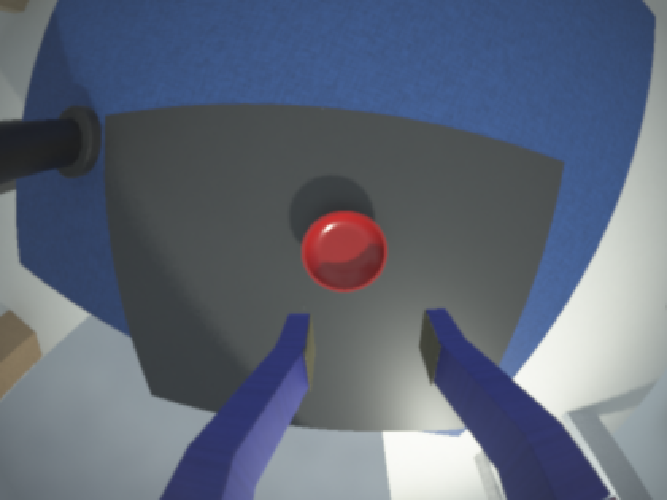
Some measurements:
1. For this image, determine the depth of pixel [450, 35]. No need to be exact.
8 in.
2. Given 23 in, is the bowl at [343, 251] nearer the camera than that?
Yes.
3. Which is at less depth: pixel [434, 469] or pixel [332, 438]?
Pixel [332, 438].
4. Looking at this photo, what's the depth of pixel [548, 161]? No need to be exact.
10 in.
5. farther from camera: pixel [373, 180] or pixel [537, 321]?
Pixel [537, 321].
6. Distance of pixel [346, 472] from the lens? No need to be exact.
21 in.
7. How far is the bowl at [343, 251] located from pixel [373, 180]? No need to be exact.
3 in.
